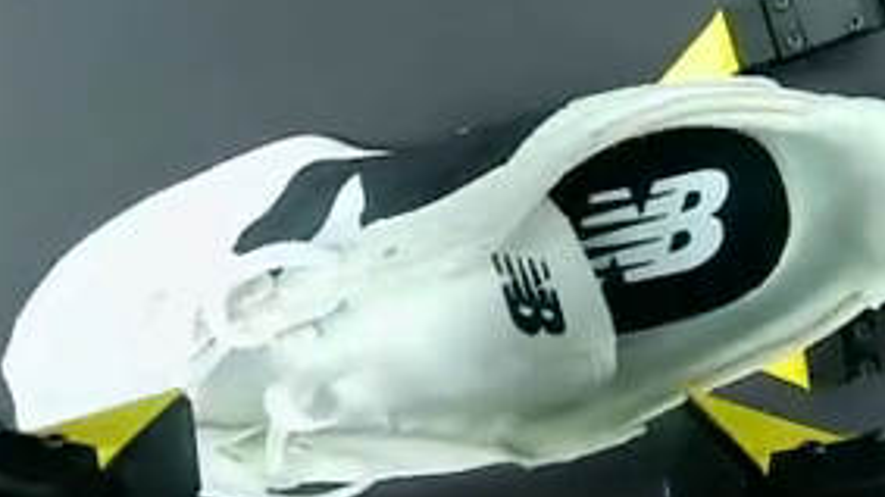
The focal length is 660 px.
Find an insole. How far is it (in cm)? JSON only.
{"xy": [680, 210], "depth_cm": 19.1}
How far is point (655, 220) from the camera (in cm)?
19.2
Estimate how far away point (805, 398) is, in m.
0.22
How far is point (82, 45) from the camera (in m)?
0.24
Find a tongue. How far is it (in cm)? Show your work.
Pixel: (508, 336)
Edges: (315, 423), (594, 284)
Size in pixels = sqrt((594 - 315)^2 + (423 - 284)^2) = 312 px
True size ≈ 7.4 cm
Distance from the camera = focal length * true size / size in pixels = 660 * 7.4 / 312 = 15.7 cm
